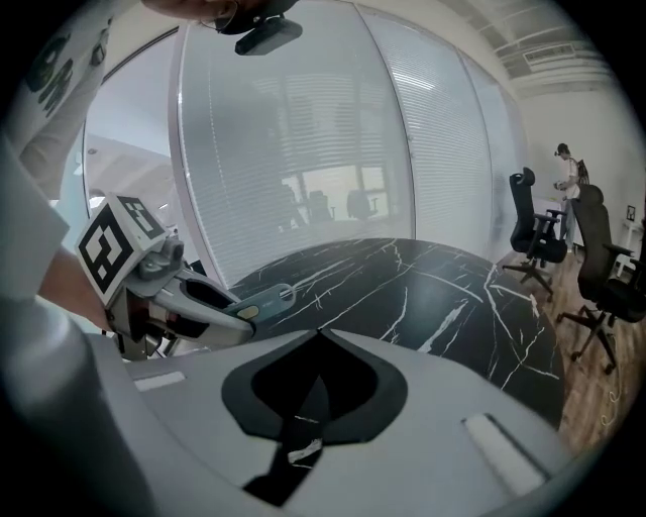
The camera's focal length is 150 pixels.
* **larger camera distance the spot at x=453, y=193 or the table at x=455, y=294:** The spot at x=453, y=193.
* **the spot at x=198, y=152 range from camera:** 47 cm.
